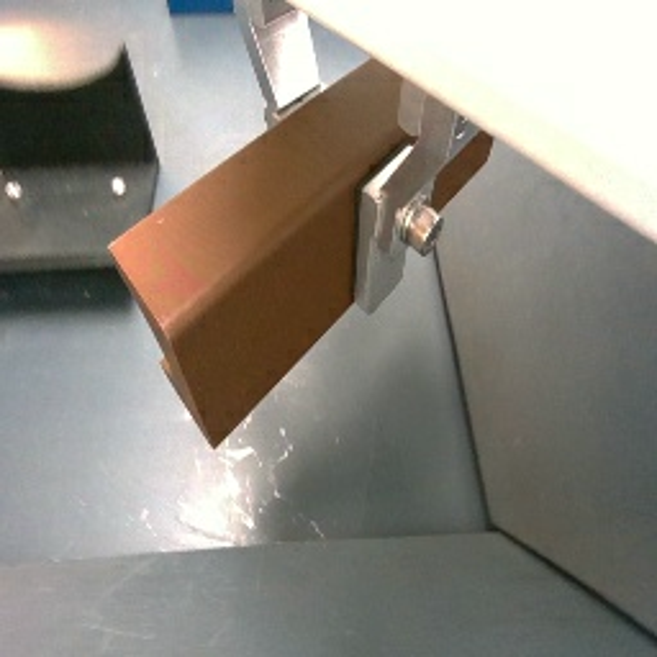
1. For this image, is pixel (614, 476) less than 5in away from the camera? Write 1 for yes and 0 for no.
0
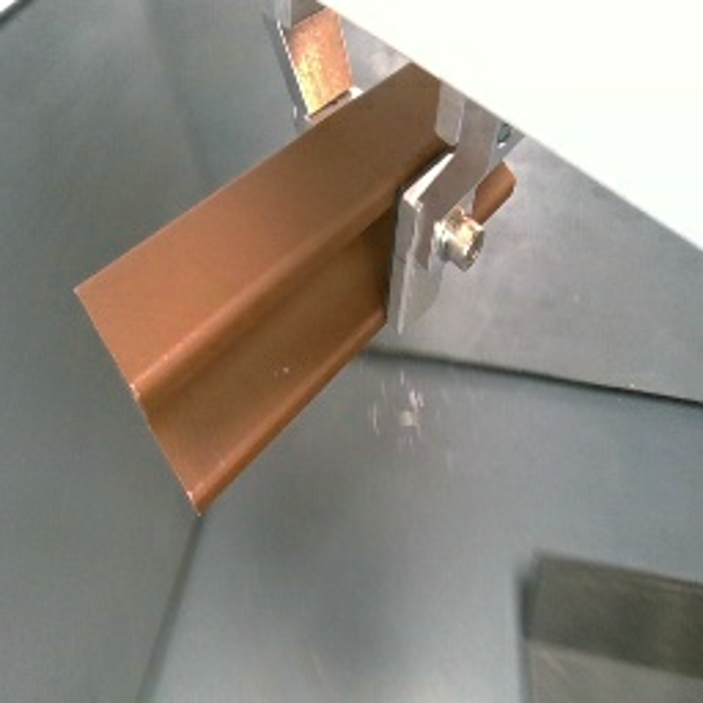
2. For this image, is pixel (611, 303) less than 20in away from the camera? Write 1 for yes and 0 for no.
1
